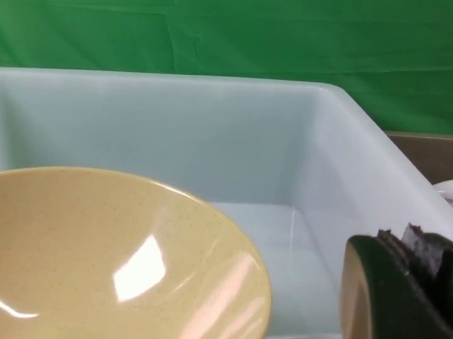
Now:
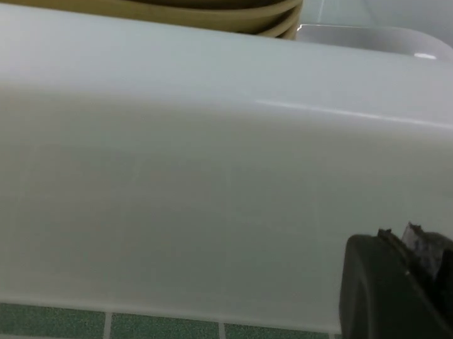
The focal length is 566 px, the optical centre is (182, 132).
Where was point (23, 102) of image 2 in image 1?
out of view
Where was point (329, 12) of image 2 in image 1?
[292, 285]
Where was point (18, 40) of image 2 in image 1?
out of view
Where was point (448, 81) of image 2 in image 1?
out of view
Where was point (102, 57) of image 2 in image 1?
out of view
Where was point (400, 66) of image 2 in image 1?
out of view
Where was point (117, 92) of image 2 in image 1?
out of view
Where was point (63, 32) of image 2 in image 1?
out of view
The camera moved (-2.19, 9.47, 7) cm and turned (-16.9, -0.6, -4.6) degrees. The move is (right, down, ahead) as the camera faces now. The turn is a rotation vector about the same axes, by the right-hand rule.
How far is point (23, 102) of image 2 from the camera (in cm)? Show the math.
Same point in image 1: out of view, so can't triangulate
Depth ≈ 12.2 cm
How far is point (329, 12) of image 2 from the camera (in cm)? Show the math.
Same point in image 1: (292, 285)
Lens distortion: small
Corrected for the turn = (292, 285) rotated by (16.9, 0.6, 4.6) degrees = (288, 123)
Disparity in y = 123 - 12 = 111 px
Pixels from centre = 123 - 132 = -9 px
Depth = (focal length · move down - pixels from centre · move ahead) / disparity = (566 · 9.47 - (-9) · 7) / 111 = (5360.02 - (-63)) / 111 = 5423.02 / 111 = 48.9 cm
